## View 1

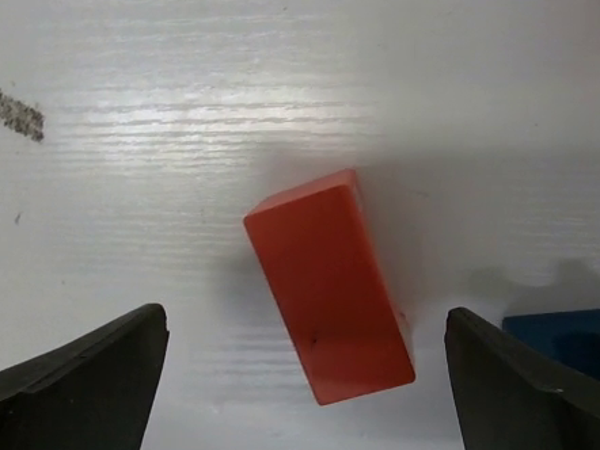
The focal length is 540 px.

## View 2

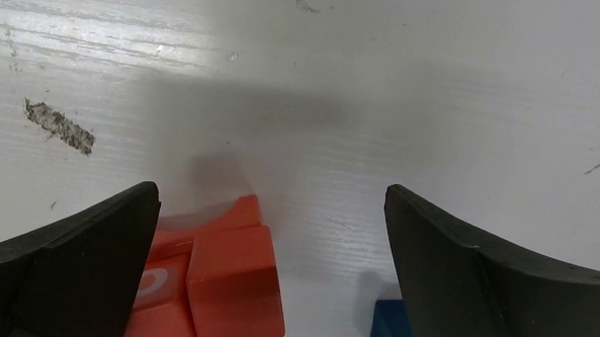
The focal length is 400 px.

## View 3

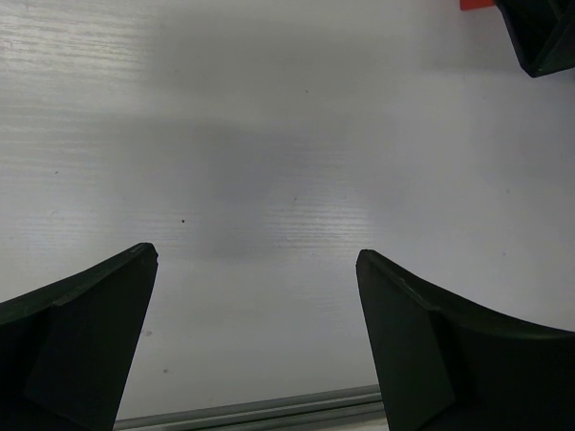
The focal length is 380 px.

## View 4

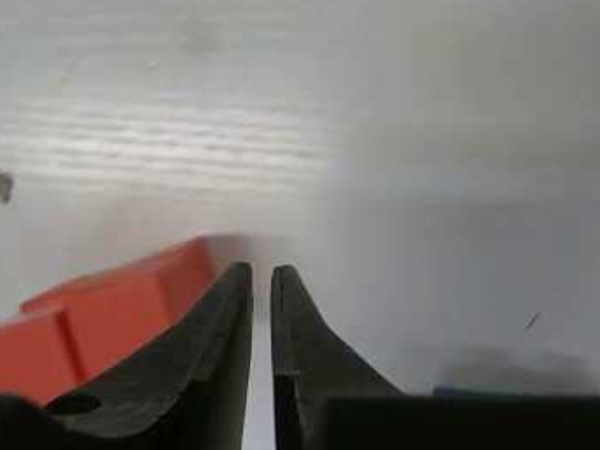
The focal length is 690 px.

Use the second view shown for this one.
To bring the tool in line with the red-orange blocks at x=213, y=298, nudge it left.
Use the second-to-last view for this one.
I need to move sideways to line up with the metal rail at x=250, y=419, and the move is 1.0 cm to the left.
